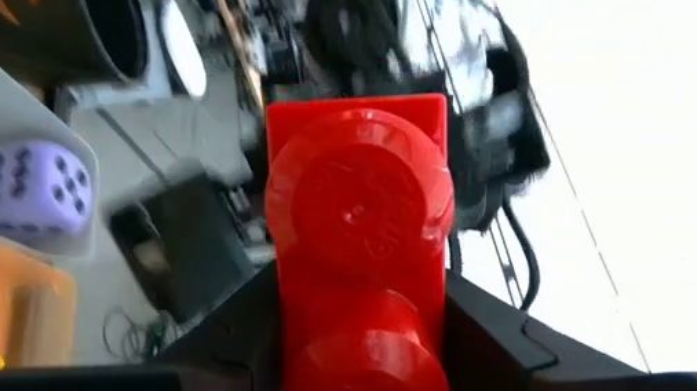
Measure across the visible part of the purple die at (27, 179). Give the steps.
Actual span ≈ 9.9 cm
Endpoints: (20, 140), (39, 238)
Apparent span = √((39 - 20)² + (238 - 140)²) = 100 px
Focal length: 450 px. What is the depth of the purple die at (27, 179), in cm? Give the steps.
Depth = focal length · actual span / apparent span = 450 · 9.9 / 100 = 44.5 cm
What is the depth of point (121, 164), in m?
2.486
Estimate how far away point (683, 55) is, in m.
2.719
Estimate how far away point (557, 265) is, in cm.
281.4
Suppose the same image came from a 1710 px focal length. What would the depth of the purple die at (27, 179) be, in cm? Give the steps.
Depth = focal length · actual span / apparent span = 1710 · 9.9 / 100 = 169.3 cm
